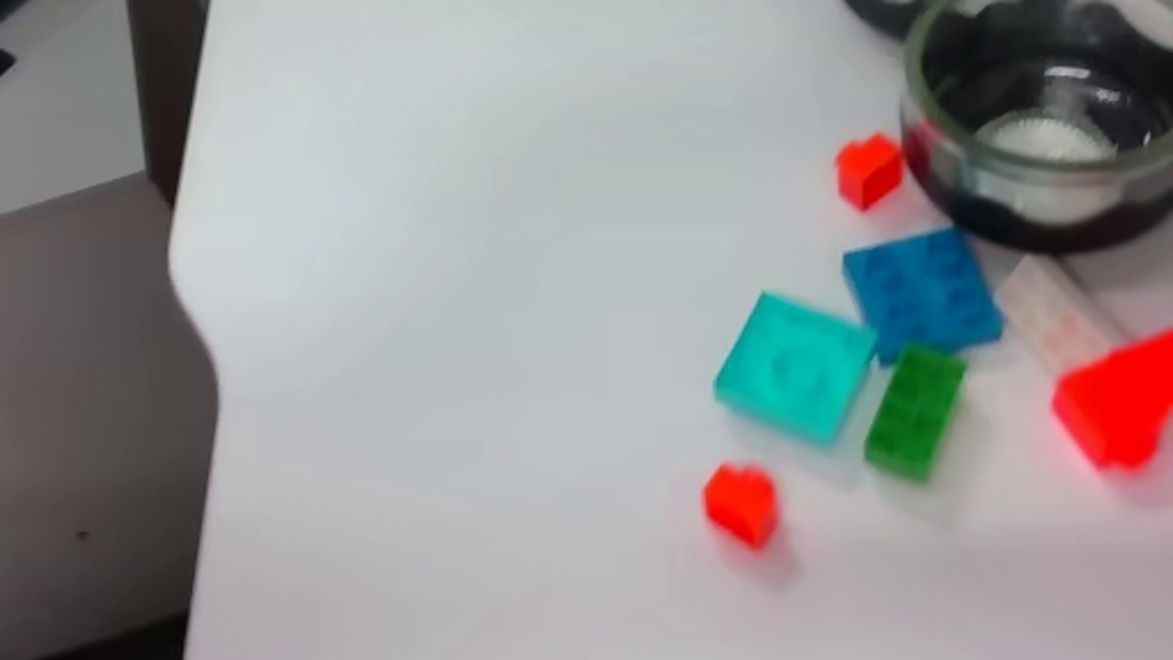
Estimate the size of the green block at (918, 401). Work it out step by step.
Physical size ≈ 3.3 cm
Endpoints: (893, 471), (937, 350)
Apparent size = √((937 - 893)² + (471 - 350)²) = 129 px
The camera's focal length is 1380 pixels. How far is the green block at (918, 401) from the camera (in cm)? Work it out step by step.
Depth = focal length × physical size / apparent size = 1380 × 3.3 / 129 = 35.3 cm
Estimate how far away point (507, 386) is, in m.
0.382
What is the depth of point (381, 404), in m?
0.387
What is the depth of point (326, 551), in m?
0.362
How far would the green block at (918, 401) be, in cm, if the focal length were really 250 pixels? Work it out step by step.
Depth = focal length × physical size / apparent size = 250 × 3.3 / 129 = 6.4 cm
